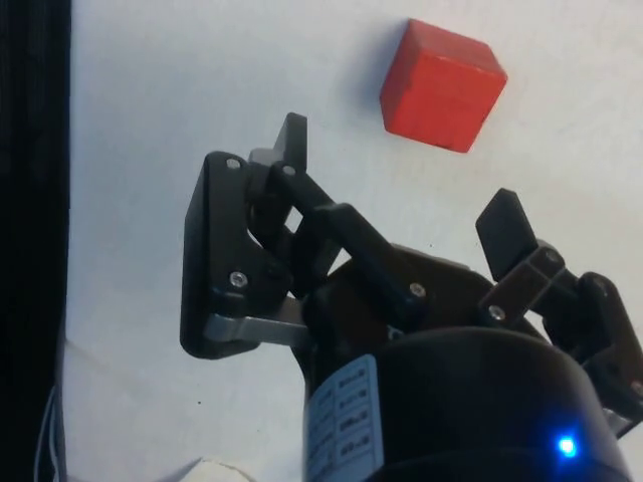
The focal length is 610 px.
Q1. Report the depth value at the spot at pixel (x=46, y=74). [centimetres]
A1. Close to 37.1cm.

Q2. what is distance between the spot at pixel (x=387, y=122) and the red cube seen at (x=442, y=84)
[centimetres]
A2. About 3.7cm.

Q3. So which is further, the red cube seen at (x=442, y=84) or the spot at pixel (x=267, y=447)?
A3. Probably the spot at pixel (x=267, y=447).

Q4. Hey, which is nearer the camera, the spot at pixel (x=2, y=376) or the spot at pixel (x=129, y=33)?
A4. The spot at pixel (x=129, y=33) is nearer the lens.

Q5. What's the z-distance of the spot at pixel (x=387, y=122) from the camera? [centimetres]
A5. I'd estimate 34.2cm.

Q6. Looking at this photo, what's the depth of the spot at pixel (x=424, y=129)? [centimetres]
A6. I'd say 33.7cm.

